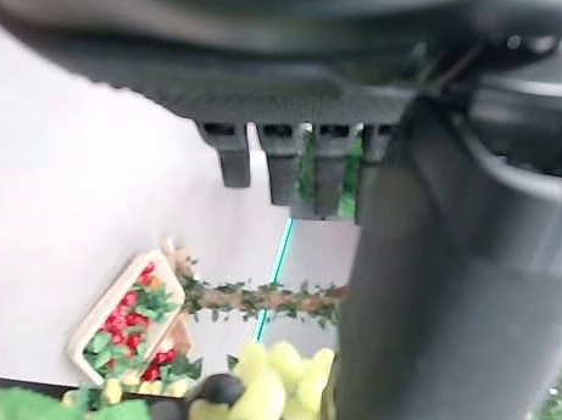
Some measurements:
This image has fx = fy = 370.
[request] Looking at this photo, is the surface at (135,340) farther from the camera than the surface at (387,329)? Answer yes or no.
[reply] Yes
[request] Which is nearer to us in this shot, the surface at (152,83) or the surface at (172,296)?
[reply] Going with the surface at (152,83).
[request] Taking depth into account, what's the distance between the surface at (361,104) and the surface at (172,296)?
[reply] Somewhere around 1.399 m.
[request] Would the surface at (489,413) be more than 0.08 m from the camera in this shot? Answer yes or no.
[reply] No
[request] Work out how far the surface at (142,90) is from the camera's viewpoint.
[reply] 0.068 m or so.
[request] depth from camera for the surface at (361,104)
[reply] The depth is 0.066 m.
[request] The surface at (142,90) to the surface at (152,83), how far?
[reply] Around 0.005 m.
